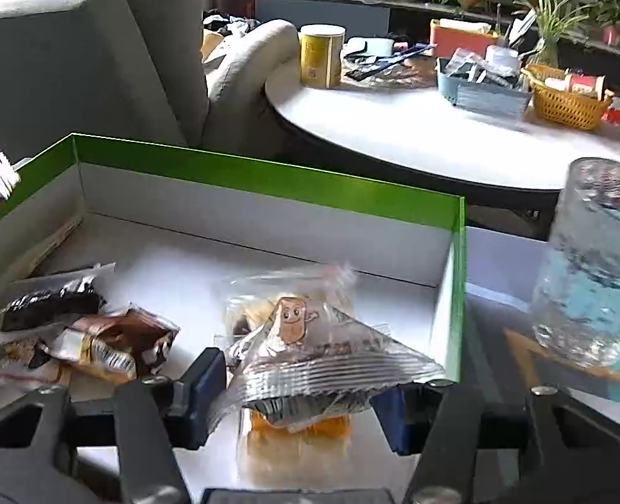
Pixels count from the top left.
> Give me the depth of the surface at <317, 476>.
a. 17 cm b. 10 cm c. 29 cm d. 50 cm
a
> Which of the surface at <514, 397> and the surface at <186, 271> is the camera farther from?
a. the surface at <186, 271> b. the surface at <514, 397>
a
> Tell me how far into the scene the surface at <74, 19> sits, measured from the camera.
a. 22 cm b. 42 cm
b
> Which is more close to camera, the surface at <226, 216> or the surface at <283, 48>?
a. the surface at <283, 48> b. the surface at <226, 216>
b
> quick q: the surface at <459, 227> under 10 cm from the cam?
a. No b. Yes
a
